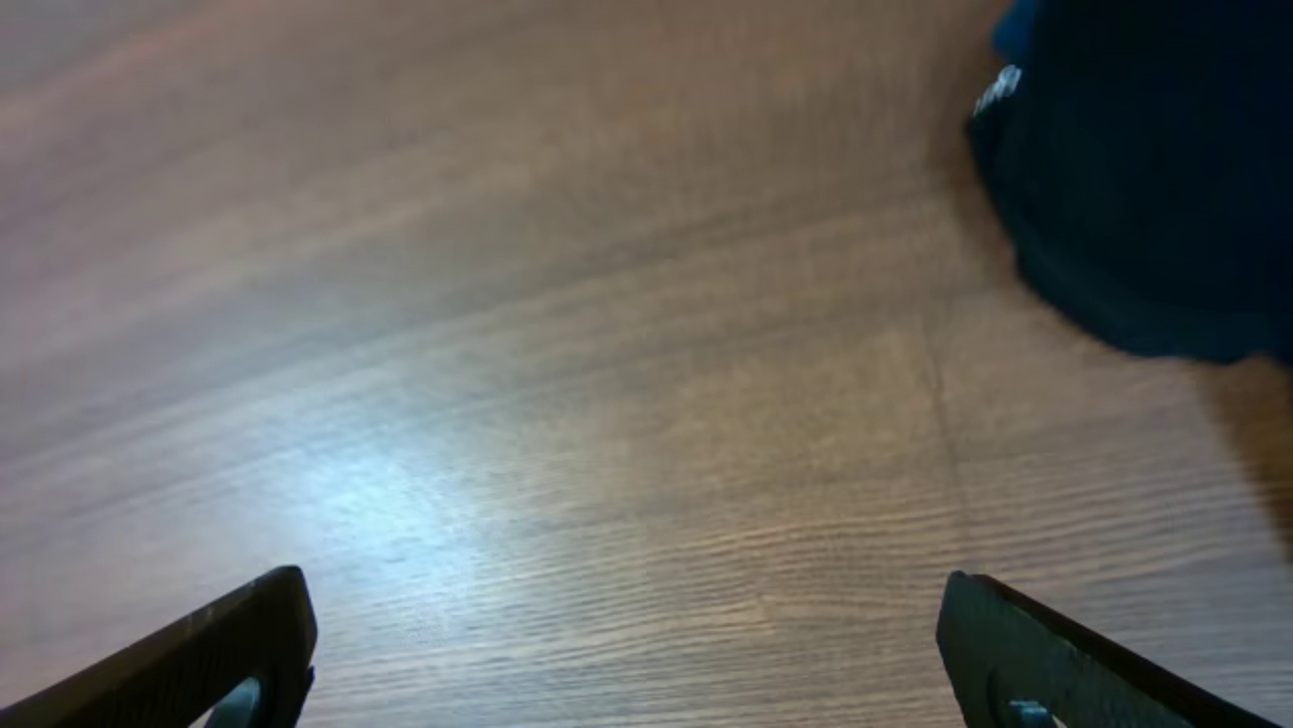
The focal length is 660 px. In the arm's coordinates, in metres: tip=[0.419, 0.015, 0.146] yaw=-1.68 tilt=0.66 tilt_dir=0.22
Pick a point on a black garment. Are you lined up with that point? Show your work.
Black garment: pixel (1134, 144)
Spot straight below the gripper: (742, 532)
Gap right in the image ≈ 0.132 m
Gap up in the image ≈ 0.126 m
Image right, in the arm's axes = (cos(yaw), sin(yaw)) = (cos(-1.68), sin(-1.68)) = (-0.109, -0.994)
Image up, in the arm's axes = (-sin(yaw), cos(yaw)) = (0.994, -0.109)
Move = gap right × image right + gap up × image up = 0.132 × (-0.109, -0.994) + 0.126 × (0.994, -0.109) = (0.111, -0.145) m
Goal = tip + move = (0.419, 0.015) + (0.111, -0.145) = (0.530, -0.130) m
Length of the move = √(0.111² + (-0.145)²) = 0.183 m
Lined up (within 0.02 m)? 0.183 ≥ 0.02, so no
